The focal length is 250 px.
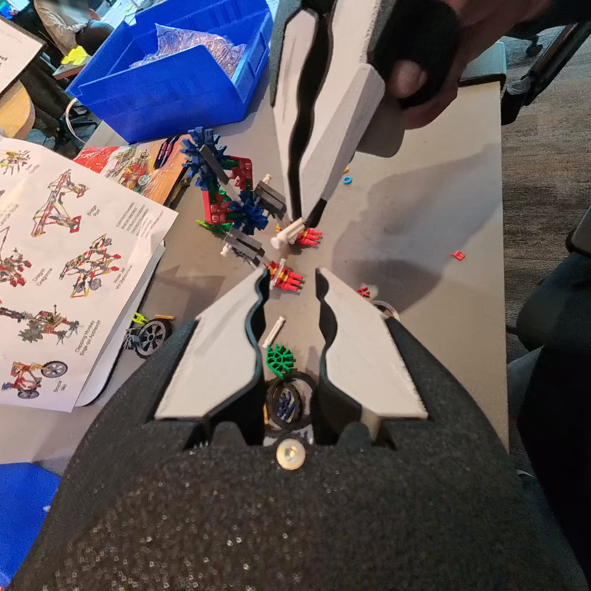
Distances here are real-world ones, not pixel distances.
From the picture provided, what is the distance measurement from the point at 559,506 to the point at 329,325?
0.697ft

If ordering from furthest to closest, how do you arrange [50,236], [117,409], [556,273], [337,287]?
[556,273] > [50,236] > [337,287] > [117,409]

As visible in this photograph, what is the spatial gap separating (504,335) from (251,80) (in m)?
0.466

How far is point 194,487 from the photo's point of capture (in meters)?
0.047

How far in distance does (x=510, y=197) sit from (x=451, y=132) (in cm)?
134.3

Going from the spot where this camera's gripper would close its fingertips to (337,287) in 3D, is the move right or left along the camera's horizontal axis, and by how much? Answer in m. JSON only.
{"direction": "right", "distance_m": 0.019}

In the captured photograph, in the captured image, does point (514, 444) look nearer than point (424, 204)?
No

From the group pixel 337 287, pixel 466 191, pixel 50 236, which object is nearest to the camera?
pixel 337 287

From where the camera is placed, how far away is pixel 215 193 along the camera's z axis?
0.181 metres

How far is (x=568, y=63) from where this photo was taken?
1.421 metres

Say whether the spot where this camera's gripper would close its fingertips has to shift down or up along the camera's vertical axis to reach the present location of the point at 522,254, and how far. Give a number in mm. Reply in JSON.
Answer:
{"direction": "up", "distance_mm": 169}

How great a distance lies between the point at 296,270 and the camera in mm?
259

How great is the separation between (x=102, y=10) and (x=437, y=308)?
3.586 meters

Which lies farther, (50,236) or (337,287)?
(50,236)

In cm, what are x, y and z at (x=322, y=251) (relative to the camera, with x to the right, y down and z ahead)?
(2.8, -4.6, 25.8)

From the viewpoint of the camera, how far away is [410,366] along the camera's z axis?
0.246 ft

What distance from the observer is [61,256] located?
0.183 m

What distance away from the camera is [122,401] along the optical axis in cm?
6.5

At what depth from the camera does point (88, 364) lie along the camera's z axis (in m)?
0.185

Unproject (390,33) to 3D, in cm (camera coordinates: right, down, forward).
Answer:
(3.4, -9.4, 8.9)

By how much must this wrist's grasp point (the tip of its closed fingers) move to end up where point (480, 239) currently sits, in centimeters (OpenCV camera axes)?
(16.0, -3.3, 6.3)

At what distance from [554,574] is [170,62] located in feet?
1.648

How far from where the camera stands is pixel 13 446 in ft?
0.915

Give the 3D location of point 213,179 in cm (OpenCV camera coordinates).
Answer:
(-5.8, -8.3, 17.7)

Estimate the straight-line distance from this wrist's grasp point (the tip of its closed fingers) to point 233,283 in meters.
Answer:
0.143

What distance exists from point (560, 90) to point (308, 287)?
2.156 metres

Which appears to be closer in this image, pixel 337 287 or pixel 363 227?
pixel 337 287
